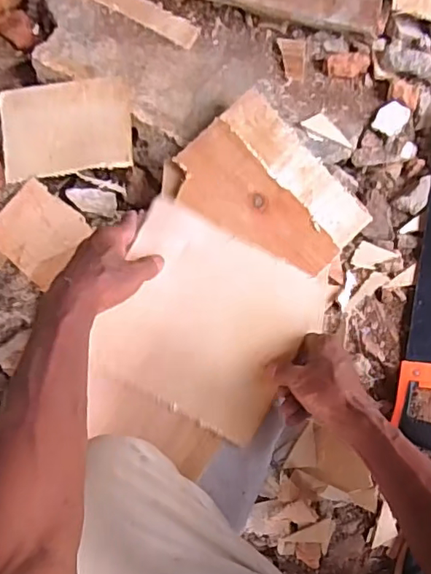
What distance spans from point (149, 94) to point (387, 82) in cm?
30.4

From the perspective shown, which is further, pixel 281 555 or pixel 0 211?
pixel 0 211

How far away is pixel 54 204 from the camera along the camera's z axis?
29.80 inches

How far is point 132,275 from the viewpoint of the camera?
542 millimetres

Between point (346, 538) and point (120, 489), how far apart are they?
35.1 cm

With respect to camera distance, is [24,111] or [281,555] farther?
[24,111]

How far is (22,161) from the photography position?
788mm

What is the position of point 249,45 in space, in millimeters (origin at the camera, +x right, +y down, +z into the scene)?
(56, -296, 810)

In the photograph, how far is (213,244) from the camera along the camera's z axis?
589mm

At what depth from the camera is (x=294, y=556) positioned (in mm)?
630

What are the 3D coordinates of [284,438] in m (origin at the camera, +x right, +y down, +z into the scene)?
(0.088, 0.196, 0.638)

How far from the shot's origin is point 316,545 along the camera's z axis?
0.63 m

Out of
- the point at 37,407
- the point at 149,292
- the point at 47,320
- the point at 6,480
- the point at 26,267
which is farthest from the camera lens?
the point at 26,267

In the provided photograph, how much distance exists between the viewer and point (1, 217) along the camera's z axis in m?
0.77

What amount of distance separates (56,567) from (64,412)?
119mm

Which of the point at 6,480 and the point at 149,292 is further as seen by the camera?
the point at 149,292

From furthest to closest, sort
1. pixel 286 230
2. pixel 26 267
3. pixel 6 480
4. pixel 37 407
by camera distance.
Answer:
1. pixel 26 267
2. pixel 286 230
3. pixel 37 407
4. pixel 6 480

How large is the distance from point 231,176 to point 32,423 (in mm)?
403

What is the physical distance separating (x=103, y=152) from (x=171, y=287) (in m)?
0.23

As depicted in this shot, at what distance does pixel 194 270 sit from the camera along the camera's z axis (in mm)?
590

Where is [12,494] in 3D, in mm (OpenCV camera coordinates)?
(-135, 141, 348)

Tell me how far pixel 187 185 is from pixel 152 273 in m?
0.16

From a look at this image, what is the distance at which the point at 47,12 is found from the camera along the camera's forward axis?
854 mm
